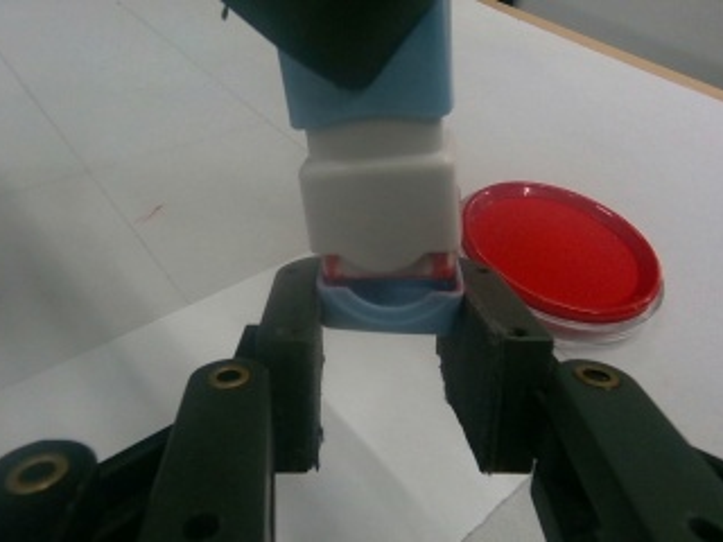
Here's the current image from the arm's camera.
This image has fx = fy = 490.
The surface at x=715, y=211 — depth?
Close to 24.9 centimetres.
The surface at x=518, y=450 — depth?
Close to 7.6 centimetres.
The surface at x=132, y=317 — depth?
Close to 15.5 centimetres.
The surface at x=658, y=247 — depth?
Close to 22.1 centimetres.
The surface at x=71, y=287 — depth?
Close to 15.9 centimetres.
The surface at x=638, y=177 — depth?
Close to 26.3 centimetres.
